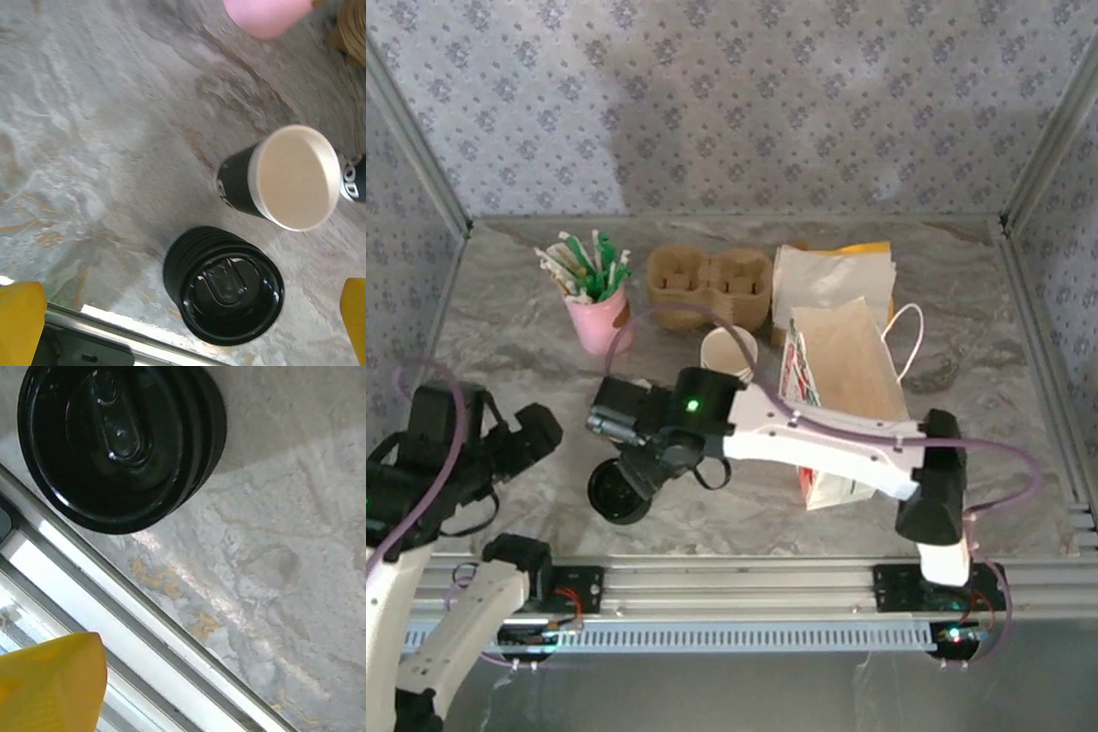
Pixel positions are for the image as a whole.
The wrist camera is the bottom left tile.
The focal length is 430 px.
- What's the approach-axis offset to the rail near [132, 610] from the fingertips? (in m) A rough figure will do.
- 0.16 meters along the approach axis.
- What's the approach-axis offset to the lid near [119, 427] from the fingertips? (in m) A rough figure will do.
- 0.13 meters along the approach axis.
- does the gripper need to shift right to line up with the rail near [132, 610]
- No
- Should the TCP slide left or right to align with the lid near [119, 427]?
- My answer: left.
